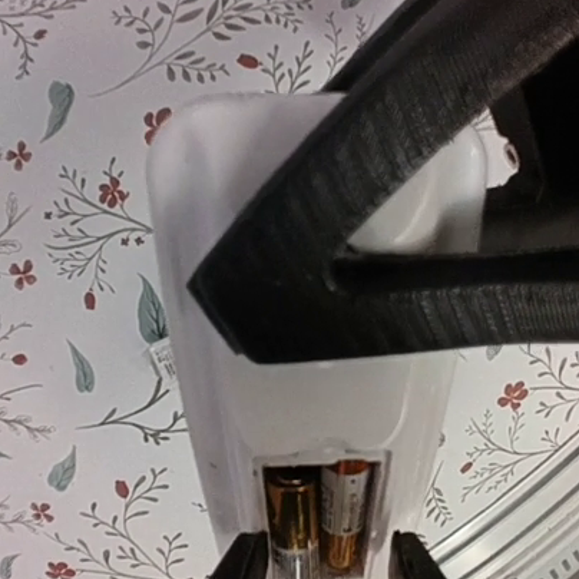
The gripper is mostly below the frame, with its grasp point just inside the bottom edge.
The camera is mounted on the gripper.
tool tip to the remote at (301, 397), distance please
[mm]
42
